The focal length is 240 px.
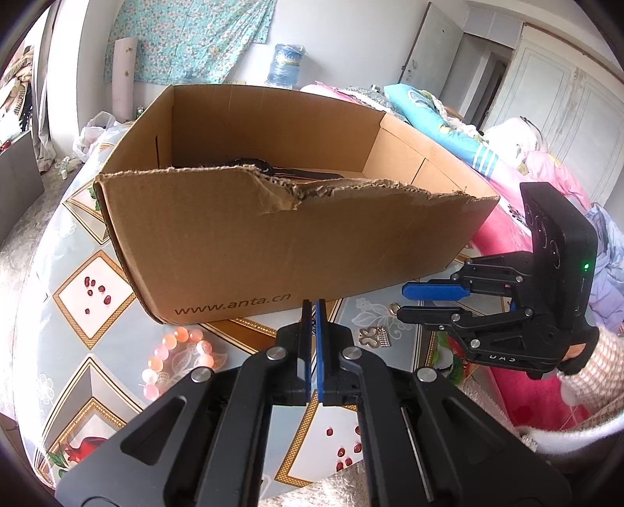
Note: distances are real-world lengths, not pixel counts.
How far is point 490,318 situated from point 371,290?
107mm

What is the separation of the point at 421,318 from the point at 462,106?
4.015 metres

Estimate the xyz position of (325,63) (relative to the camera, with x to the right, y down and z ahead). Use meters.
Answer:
(0.114, -1.741, 1.763)

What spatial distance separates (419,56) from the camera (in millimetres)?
1896

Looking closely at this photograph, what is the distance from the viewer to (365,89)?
2.572 ft

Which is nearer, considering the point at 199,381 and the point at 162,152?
the point at 199,381

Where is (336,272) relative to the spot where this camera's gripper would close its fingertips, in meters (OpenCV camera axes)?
(0.015, -0.019, 0.027)

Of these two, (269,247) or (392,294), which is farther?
(392,294)

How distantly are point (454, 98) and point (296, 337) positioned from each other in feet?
12.715

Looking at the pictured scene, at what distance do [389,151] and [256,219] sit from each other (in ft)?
0.960

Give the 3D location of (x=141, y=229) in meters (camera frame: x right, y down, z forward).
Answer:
(-0.069, -0.008, 0.077)

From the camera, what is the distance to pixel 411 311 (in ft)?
0.567

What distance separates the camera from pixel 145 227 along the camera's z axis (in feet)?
0.255

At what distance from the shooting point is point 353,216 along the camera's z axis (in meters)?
0.118

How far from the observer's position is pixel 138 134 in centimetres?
10.1

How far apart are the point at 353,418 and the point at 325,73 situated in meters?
2.478

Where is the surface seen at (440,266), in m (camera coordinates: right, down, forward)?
(0.142, 0.020, 0.241)

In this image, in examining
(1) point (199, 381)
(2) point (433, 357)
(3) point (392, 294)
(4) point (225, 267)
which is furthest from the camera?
(3) point (392, 294)

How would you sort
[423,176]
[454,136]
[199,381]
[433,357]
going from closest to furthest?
[199,381], [433,357], [423,176], [454,136]

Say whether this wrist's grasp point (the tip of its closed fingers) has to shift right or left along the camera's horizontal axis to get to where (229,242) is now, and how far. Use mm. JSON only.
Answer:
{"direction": "left", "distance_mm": 37}

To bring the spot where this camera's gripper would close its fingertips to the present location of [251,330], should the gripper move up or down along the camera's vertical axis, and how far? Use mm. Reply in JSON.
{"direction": "down", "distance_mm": 23}

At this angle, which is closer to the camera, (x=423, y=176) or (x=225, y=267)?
(x=225, y=267)

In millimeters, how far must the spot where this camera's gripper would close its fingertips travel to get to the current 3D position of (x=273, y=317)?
49

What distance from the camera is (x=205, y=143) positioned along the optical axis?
0.254 metres

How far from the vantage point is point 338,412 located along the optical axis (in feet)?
0.418

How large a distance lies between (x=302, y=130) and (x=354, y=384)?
1.002ft

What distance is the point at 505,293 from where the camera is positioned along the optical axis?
0.154 metres
